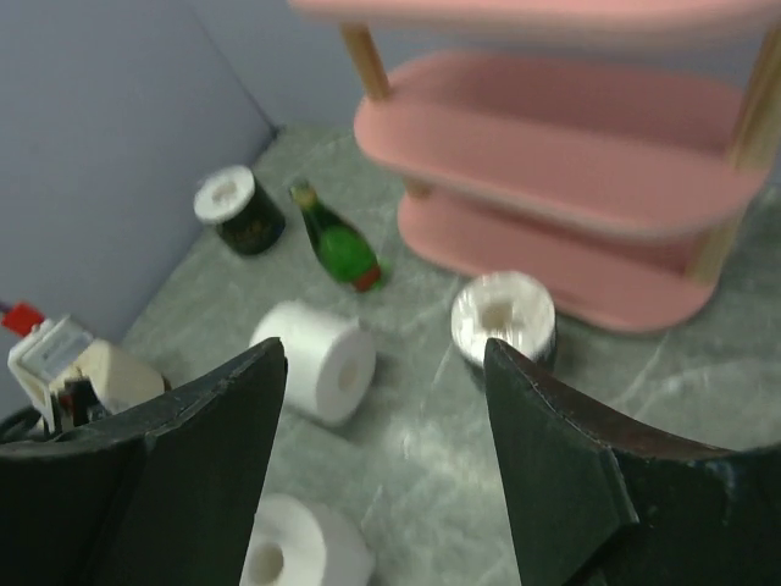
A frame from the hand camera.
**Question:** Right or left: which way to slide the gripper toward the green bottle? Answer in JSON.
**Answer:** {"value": "left"}

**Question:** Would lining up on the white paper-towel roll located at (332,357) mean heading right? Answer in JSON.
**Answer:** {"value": false}

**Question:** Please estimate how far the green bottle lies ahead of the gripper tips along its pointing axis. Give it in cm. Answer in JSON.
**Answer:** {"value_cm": 32.8}

